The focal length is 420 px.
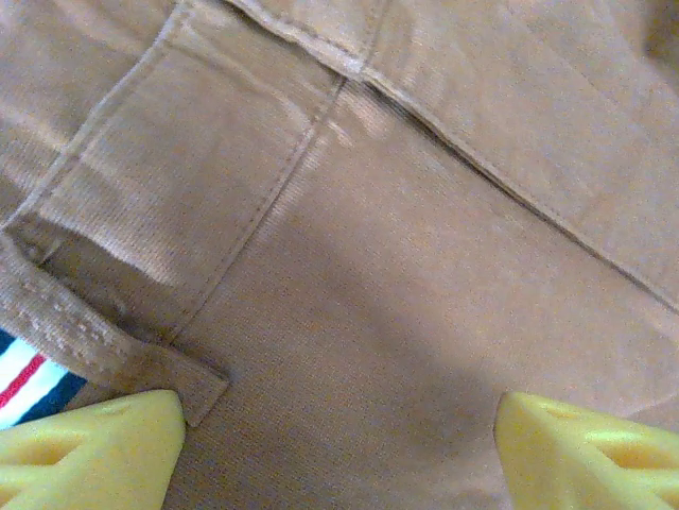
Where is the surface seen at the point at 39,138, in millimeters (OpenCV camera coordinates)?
(-59, -24, 84)

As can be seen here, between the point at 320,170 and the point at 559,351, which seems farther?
the point at 559,351

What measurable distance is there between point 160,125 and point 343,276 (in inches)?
2.18

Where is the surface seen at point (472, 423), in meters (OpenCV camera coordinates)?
(0.041, 0.049, 0.123)

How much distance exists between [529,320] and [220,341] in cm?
9.3

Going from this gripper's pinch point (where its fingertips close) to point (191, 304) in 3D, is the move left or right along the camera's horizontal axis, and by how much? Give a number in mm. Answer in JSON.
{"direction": "left", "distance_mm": 33}

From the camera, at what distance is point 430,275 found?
0.12 metres

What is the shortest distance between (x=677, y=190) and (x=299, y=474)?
0.532 ft

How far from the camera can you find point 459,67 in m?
0.12

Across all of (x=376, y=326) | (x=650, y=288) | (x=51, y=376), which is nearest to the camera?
(x=51, y=376)

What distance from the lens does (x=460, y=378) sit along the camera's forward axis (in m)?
0.12

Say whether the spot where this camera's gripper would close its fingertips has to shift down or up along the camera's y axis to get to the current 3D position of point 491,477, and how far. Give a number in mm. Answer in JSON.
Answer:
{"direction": "down", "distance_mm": 32}

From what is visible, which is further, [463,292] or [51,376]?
[463,292]

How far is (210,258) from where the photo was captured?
96 millimetres

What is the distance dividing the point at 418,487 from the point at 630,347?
9.0cm

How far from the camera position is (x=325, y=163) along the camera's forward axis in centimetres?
10.4

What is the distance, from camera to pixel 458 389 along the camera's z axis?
4.75 inches

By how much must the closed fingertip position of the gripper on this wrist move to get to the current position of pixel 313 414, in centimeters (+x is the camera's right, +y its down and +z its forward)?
(-0.6, 0.5, 1.2)

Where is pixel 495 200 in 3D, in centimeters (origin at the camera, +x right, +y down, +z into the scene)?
(4.8, -1.7, 12.3)

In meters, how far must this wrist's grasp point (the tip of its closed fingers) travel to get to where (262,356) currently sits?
0.02

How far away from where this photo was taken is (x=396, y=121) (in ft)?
0.36

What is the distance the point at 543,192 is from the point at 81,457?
131 mm

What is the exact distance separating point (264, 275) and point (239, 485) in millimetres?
51

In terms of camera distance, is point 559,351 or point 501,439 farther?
point 559,351

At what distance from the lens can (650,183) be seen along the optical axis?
0.475ft

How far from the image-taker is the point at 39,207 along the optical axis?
84mm

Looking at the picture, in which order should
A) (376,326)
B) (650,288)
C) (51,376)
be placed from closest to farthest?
(51,376) → (376,326) → (650,288)
